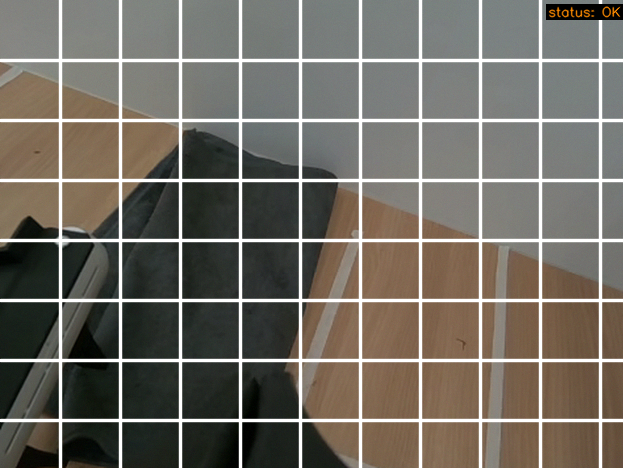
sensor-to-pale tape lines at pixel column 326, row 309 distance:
0.471 m
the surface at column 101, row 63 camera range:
0.581 m
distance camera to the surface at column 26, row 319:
0.218 m
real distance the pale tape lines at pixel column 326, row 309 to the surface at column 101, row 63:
0.377 m
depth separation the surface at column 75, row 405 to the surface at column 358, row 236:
0.194 m
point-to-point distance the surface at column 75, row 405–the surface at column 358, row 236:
0.311 m
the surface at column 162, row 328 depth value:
0.408 m
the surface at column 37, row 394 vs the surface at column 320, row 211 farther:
The surface at column 320, row 211
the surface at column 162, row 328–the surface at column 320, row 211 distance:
0.205 m
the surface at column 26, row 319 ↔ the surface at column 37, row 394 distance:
0.033 m
